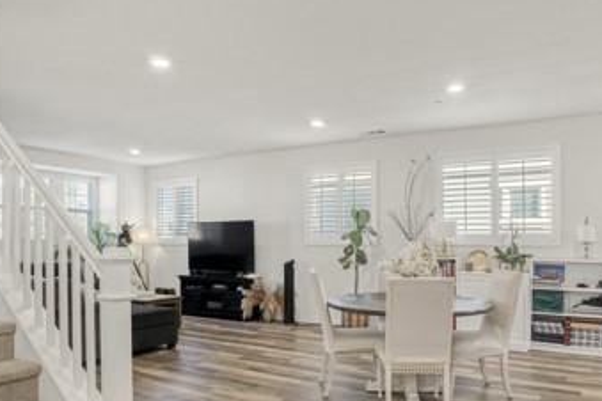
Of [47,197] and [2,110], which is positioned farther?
[2,110]

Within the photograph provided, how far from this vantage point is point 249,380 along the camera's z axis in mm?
4239

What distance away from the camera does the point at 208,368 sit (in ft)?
15.4

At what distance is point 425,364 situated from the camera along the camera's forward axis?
322 centimetres

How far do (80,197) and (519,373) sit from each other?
697 cm

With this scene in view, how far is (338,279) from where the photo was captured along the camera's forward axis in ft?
22.7

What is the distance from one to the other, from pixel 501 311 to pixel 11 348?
3.16 m

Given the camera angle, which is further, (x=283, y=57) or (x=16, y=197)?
(x=283, y=57)

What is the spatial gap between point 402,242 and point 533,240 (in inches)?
62.6

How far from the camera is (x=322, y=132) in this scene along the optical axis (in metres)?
6.49

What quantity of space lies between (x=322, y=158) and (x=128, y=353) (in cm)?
523

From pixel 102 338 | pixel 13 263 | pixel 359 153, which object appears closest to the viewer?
pixel 102 338

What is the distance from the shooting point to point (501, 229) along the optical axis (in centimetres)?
574

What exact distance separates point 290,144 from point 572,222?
150 inches

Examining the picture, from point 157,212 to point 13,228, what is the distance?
6.38 metres

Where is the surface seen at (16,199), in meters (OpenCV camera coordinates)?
(-1.50, 0.01, 2.81)

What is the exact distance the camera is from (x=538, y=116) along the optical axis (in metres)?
5.45

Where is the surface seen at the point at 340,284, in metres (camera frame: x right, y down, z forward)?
(0.55, 1.18, 6.92)

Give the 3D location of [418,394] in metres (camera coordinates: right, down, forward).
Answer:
(0.90, 1.50, 3.72)

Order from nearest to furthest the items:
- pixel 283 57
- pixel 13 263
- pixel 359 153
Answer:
pixel 13 263 < pixel 283 57 < pixel 359 153

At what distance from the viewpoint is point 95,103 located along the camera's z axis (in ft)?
17.5

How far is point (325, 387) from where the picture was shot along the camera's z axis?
3.79 meters

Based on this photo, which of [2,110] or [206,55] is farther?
[2,110]
